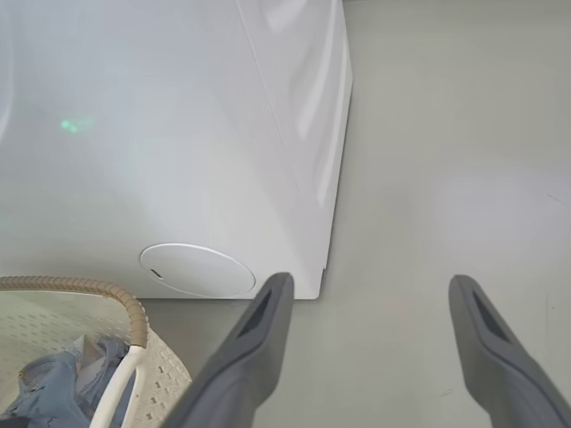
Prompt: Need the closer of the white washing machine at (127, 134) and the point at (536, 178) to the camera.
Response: The white washing machine at (127, 134).

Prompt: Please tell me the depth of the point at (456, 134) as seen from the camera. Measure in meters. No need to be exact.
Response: About 0.51 m.

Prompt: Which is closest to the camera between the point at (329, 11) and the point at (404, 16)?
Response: The point at (329, 11).

